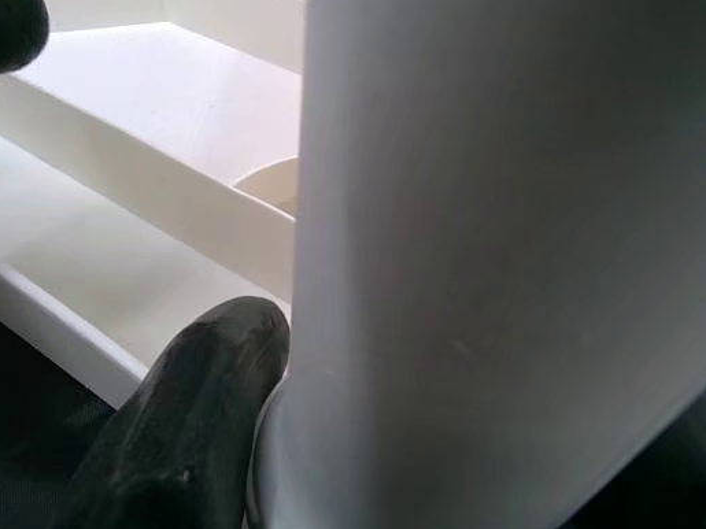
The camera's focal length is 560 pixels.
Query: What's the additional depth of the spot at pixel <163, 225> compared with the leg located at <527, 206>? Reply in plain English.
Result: 5.3 in, approximately.
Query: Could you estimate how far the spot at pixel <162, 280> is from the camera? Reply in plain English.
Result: The depth is 6.6 in.
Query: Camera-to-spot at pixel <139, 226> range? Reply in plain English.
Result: Looks like 7.2 in.
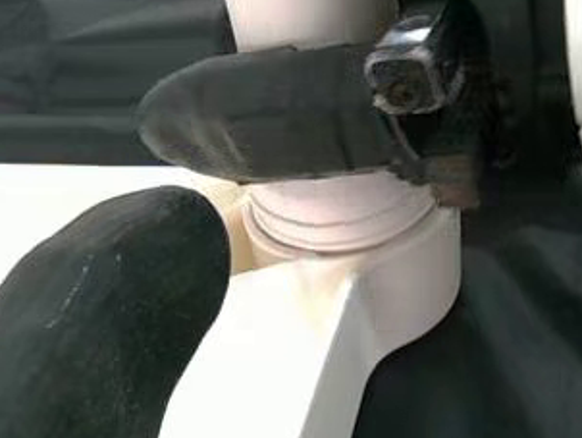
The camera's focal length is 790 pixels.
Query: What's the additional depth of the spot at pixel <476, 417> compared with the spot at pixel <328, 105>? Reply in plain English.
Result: 1.8 in, approximately.
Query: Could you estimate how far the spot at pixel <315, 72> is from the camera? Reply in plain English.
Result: The depth is 5.7 in.
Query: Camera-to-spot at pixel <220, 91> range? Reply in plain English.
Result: Looks like 6.3 in.
